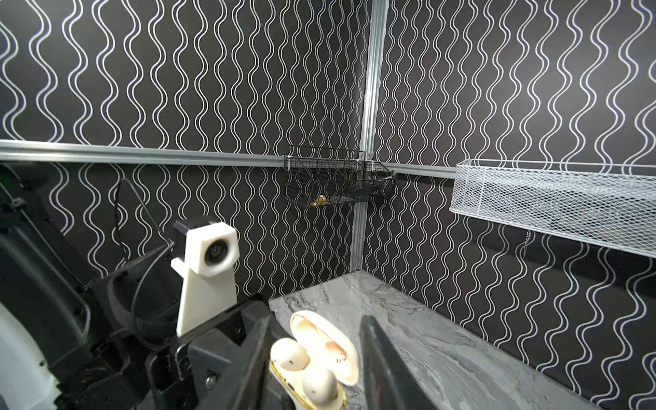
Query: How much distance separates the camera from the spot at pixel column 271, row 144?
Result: 668 millimeters
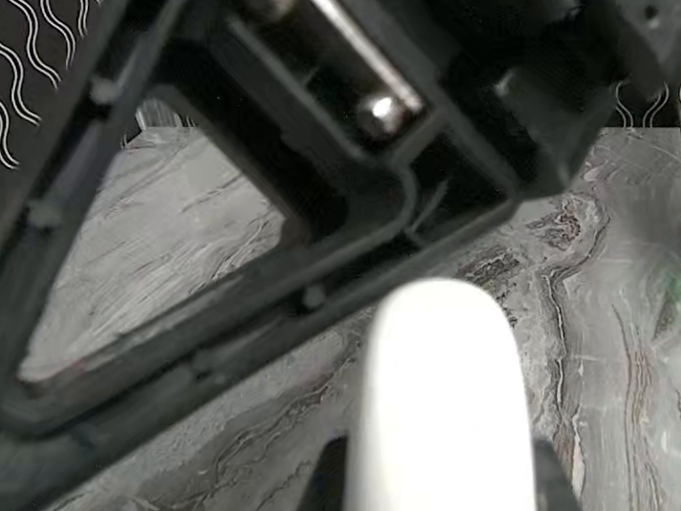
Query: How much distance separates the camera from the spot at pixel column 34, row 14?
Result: 812 millimeters
